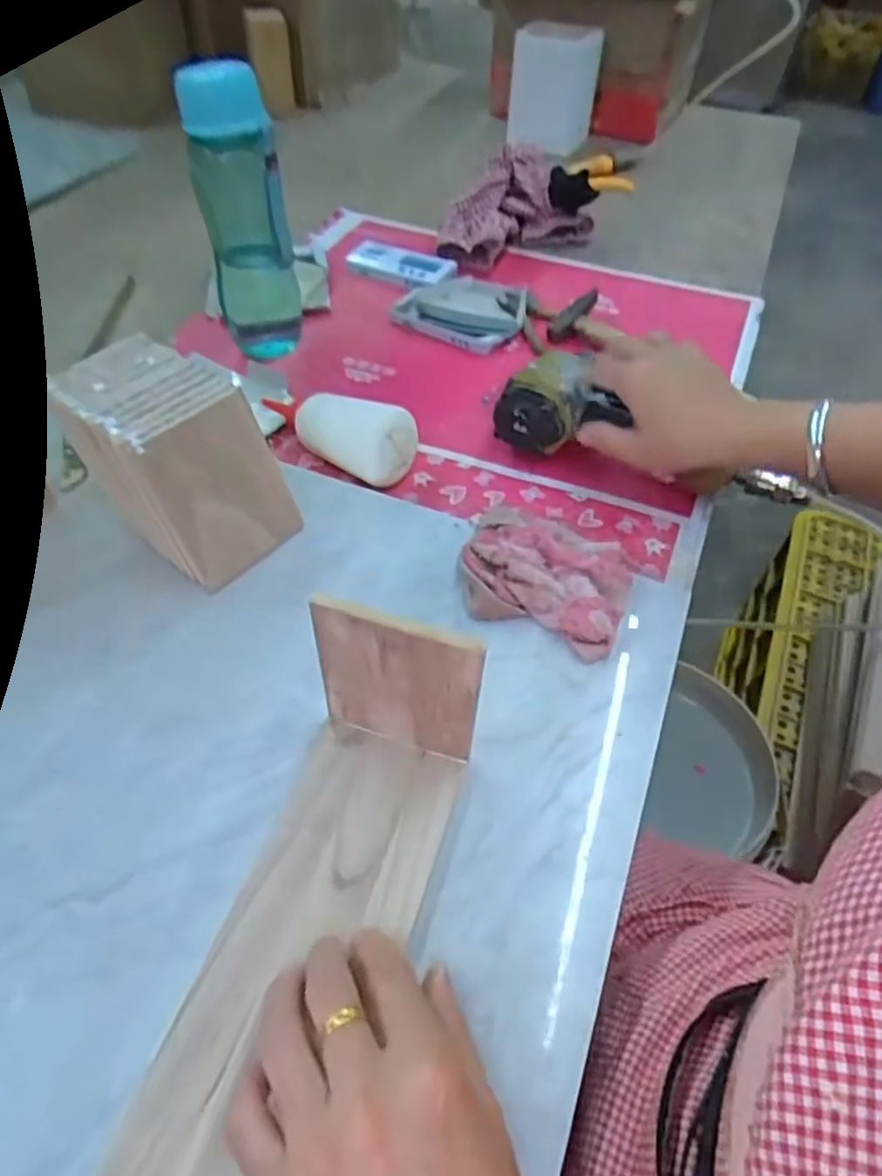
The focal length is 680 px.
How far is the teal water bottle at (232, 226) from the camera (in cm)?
61.2
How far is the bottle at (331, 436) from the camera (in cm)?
57.2
